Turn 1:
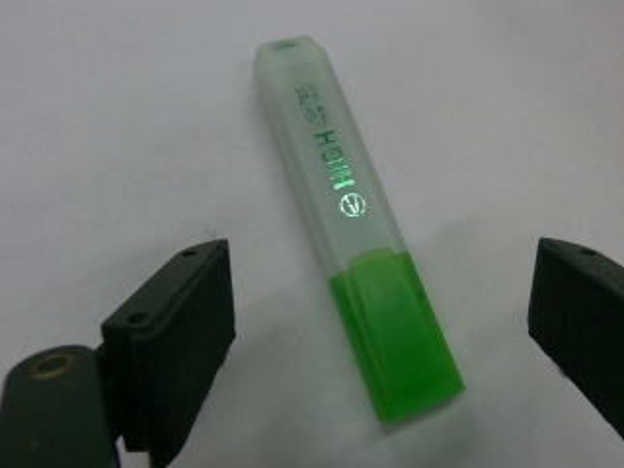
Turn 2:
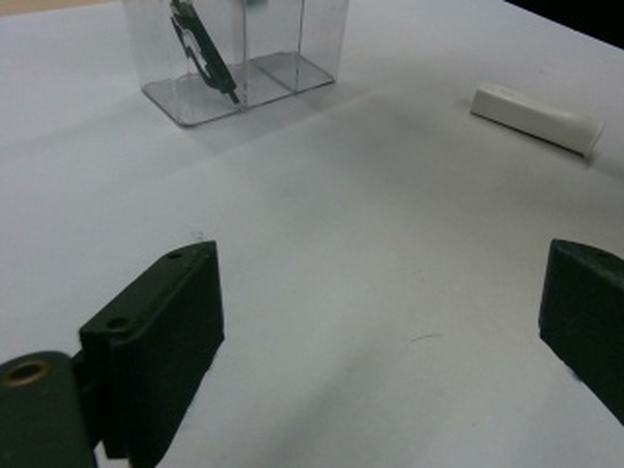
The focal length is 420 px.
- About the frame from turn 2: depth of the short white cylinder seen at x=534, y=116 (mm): 296
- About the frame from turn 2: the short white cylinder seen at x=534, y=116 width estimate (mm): 24
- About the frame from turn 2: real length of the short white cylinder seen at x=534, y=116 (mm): 87
